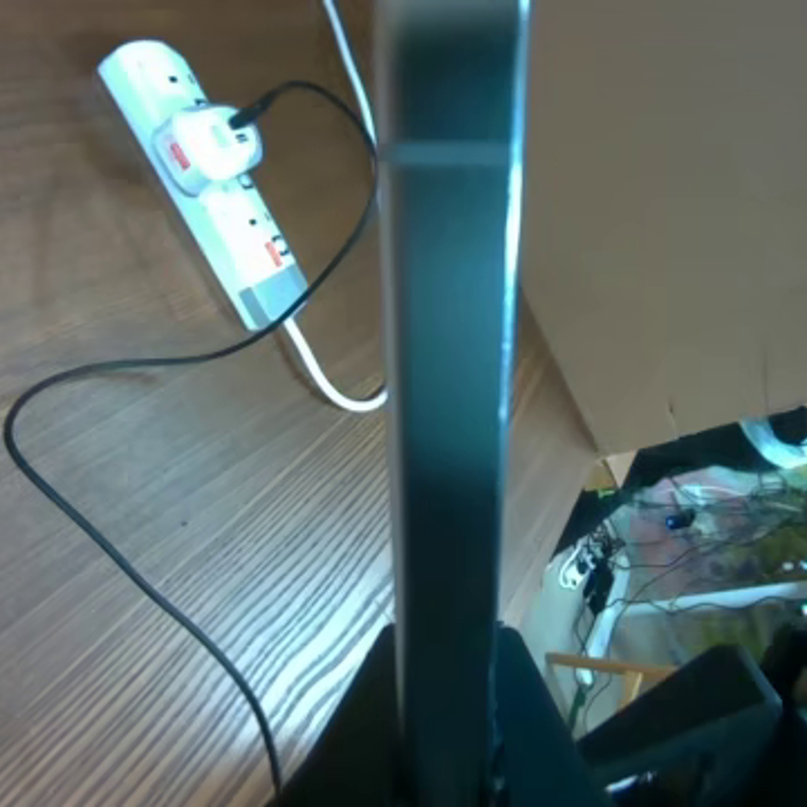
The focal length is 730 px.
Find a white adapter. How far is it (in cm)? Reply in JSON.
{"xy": [205, 153], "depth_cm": 46.5}
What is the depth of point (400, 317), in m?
0.050
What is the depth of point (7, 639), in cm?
35.3
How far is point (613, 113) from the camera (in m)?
0.751
